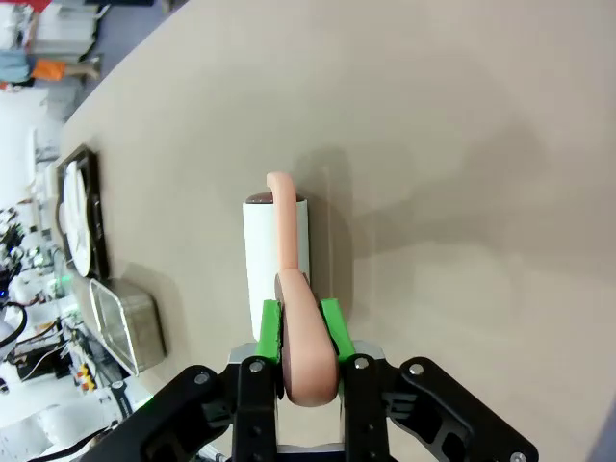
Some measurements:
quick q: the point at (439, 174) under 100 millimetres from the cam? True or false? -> False
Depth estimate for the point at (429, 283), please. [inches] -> 7.9 inches
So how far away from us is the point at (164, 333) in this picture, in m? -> 0.468 metres
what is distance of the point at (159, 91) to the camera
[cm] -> 37.3 centimetres
